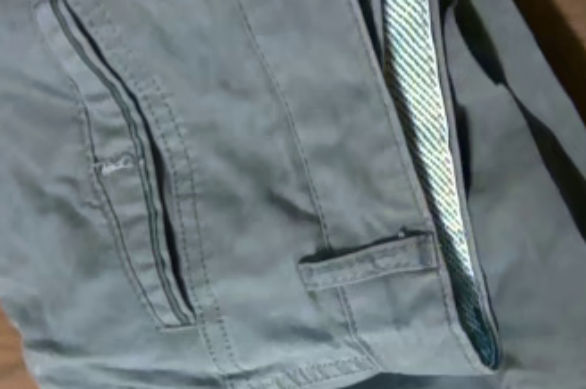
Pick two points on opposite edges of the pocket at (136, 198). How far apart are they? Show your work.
Physical size ≈ 12.5 cm
Edges: (73, 11), (180, 325)
Size in the image = √((180 - 73)² + (325 - 11)²) = 332 px
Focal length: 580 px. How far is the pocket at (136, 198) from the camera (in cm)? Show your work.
Depth = focal length · physical size / size in the image = 580 · 12.5 / 332 = 21.8 cm
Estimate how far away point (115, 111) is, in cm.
22.1
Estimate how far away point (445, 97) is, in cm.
17.2
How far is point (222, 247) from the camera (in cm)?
21.7
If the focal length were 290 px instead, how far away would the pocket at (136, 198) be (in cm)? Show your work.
Depth = focal length · physical size / size in the image = 290 · 12.5 / 332 = 10.9 cm
